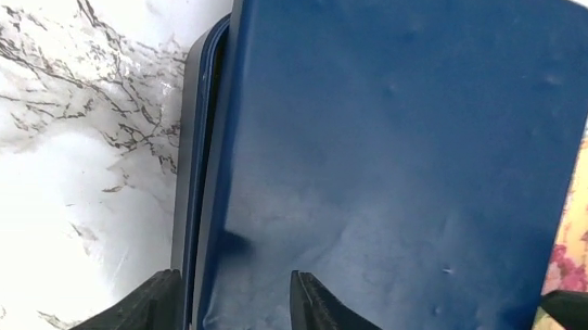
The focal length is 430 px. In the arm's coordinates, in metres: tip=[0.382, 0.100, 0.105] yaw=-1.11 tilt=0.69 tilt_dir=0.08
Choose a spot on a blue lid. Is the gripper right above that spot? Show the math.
Blue lid: pixel (404, 105)
Going straight down, the gripper lands at: (222, 264)
Offset right in the image ≈ 0.078 m
Offset up in the image ≈ 0.061 m
Image right, in the arm's axes = (cos(yaw), sin(yaw)) = (cos(-1.11), sin(-1.11)) = (0.445, -0.896)
Image up, in the arm's axes = (-sin(yaw), cos(yaw)) = (0.896, 0.445)
Move = offset right × image right + offset up × image up = 0.078 × (0.445, -0.896) + 0.061 × (0.896, 0.445) = (0.089, -0.043) m
Goal = tip + move = (0.382, 0.100) + (0.089, -0.043) = (0.471, 0.057) m
Length of the move = √(0.089² + (-0.043)²) = 0.099 m
Lined up (within 0.02 m)? 0.099 ≥ 0.02, so no
